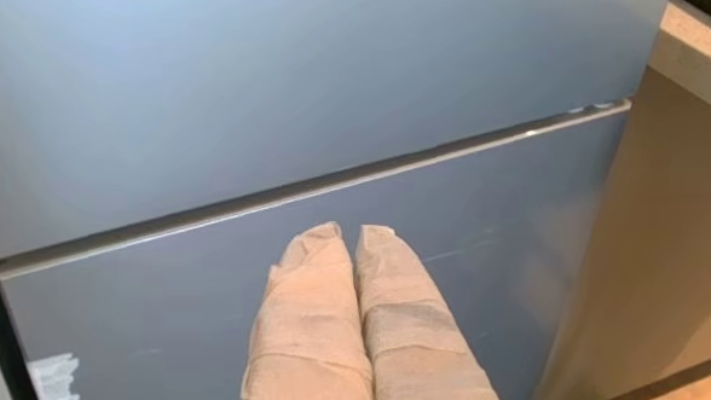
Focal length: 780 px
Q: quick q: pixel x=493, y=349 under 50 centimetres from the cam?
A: nope
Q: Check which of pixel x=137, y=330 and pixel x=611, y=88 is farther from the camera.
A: pixel x=611, y=88
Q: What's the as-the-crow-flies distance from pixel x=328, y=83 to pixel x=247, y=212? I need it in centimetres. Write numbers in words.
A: thirteen centimetres
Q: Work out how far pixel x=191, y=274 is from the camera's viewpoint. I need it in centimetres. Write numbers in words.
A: sixty-seven centimetres
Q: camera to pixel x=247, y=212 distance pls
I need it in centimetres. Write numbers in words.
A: sixty-six centimetres
